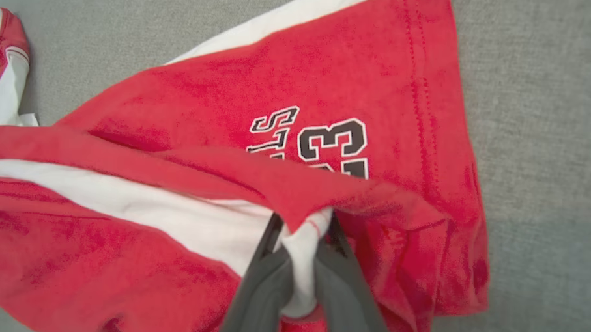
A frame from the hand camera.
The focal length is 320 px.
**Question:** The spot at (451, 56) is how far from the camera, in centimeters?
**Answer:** 13.0 centimeters

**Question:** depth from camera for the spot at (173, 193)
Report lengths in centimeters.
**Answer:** 14.6 centimeters

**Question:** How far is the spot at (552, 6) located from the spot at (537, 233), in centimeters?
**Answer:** 8.4 centimeters

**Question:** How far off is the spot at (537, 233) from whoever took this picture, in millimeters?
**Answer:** 107 millimeters

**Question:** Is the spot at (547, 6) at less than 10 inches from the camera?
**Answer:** yes

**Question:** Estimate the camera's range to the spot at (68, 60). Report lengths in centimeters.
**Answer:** 26.7 centimeters

